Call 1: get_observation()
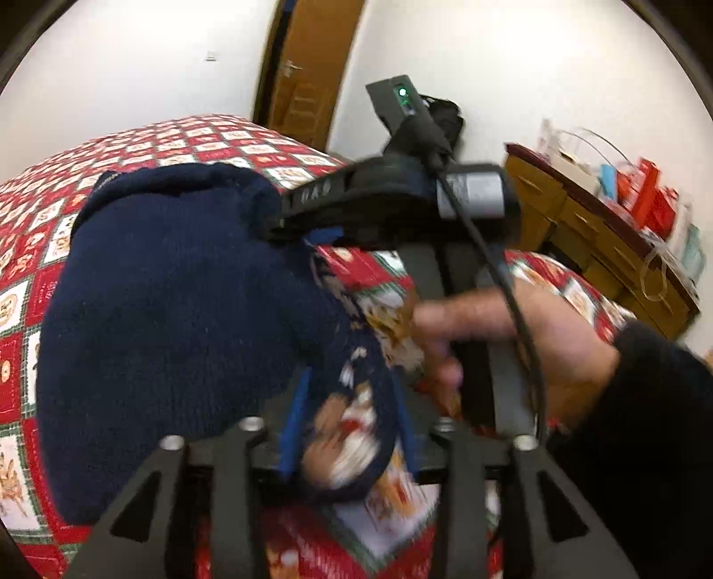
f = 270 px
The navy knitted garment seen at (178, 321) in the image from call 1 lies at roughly 12.7 cm from the camera.
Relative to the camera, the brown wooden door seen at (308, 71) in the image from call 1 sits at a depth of 163.1 cm.
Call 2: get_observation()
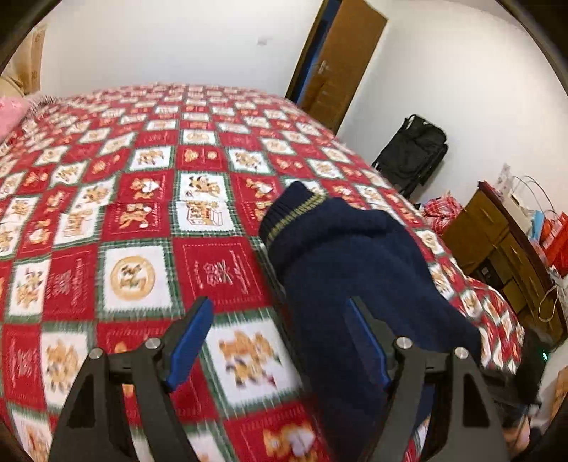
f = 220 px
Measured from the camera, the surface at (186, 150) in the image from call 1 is 48.7 cm away.
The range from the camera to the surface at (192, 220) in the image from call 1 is 17.7 cm.
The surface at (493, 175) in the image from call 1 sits 9.5 cm from the camera.
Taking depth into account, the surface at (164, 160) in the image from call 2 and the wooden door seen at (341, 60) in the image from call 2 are 231.8 cm apart.
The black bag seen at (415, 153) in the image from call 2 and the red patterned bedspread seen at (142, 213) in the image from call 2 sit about 205.8 cm from each other.
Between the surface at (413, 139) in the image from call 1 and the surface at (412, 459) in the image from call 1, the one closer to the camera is the surface at (412, 459) in the image from call 1.
